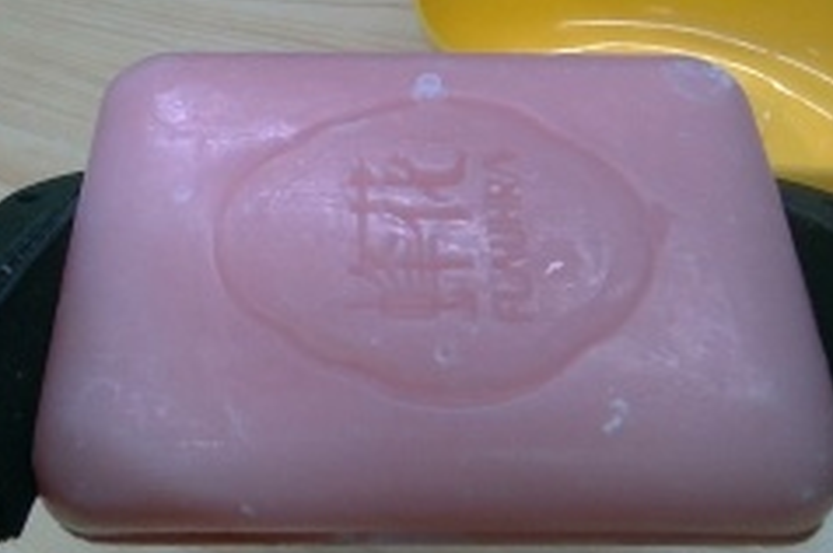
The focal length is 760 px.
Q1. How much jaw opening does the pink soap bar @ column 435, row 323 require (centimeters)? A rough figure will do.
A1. Close to 5 cm.

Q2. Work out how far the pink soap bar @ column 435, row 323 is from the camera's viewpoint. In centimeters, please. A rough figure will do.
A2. I'd say 7 cm.

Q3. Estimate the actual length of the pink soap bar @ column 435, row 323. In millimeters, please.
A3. It's about 71 mm long.

